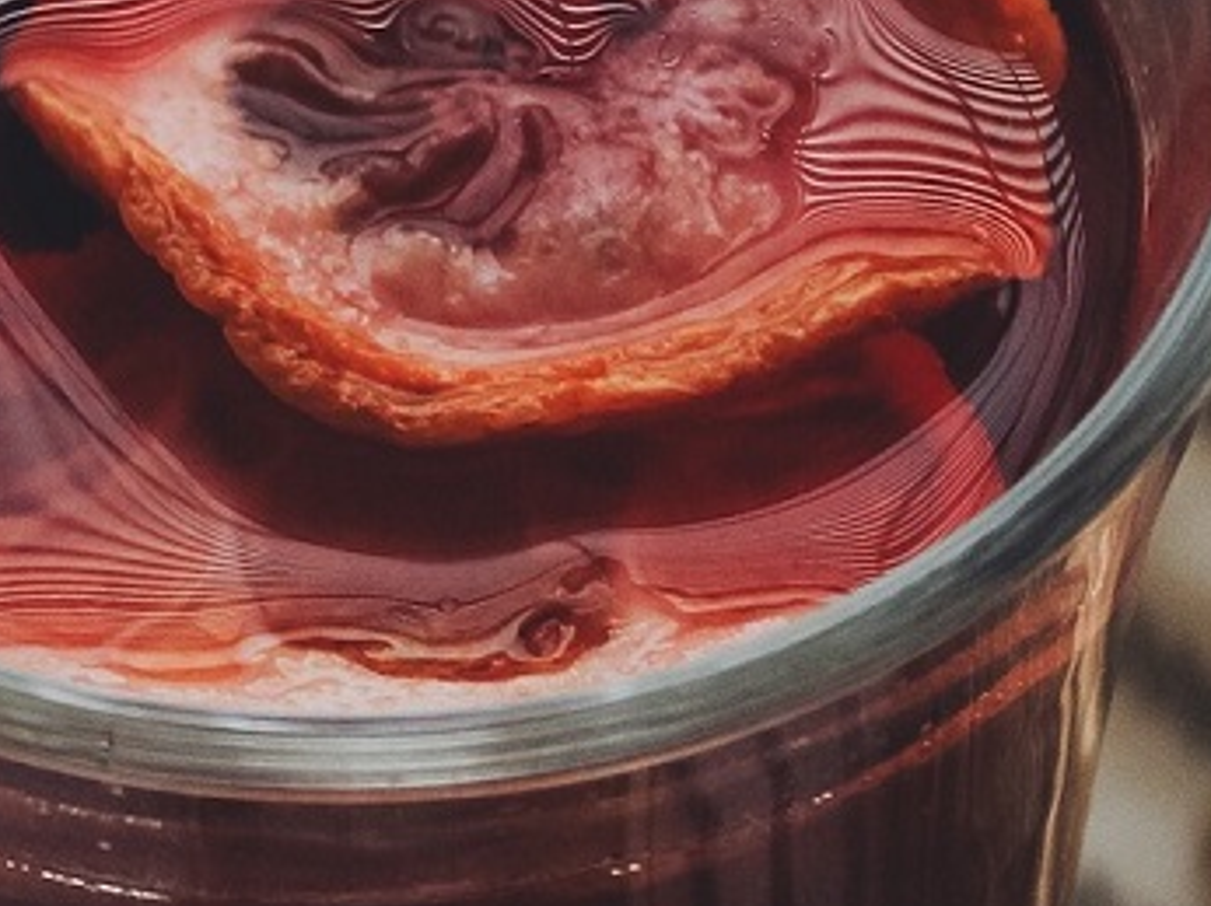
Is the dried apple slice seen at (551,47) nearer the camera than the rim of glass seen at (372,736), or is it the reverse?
The rim of glass

